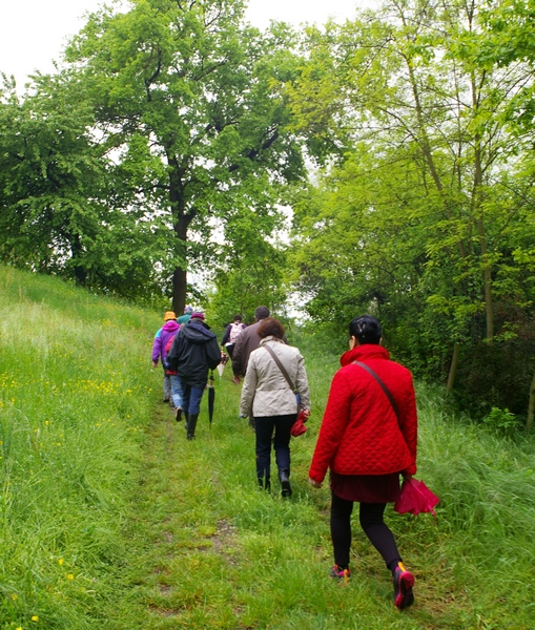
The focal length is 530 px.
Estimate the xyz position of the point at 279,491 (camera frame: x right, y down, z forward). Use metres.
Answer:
(0.12, 1.78, 5.37)

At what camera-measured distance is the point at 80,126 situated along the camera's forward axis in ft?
62.7

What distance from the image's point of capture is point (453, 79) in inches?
392

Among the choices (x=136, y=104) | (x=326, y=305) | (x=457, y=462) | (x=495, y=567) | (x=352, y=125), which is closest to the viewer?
(x=495, y=567)

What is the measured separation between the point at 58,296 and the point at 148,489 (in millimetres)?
11973

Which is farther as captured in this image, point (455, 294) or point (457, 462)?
point (455, 294)

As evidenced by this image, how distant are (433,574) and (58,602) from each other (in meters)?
2.58

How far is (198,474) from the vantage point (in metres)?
6.00

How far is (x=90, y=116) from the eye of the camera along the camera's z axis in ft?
63.1

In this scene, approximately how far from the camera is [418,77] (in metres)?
10.0

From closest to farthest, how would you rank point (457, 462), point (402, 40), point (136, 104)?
point (457, 462), point (402, 40), point (136, 104)

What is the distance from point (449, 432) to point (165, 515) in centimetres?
368

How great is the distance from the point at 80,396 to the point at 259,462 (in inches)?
110

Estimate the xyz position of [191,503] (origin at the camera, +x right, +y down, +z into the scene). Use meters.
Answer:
(-0.73, 1.82, 5.13)

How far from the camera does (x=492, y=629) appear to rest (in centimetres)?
318

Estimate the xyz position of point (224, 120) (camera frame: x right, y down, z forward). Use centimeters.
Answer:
(-190, -859, 2350)

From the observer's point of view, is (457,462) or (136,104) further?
(136,104)

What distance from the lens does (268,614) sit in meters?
3.28

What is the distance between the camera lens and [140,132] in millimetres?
22141

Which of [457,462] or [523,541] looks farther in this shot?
[457,462]

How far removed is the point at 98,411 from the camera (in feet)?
22.4

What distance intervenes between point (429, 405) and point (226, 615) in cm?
613

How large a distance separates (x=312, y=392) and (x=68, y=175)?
587 inches
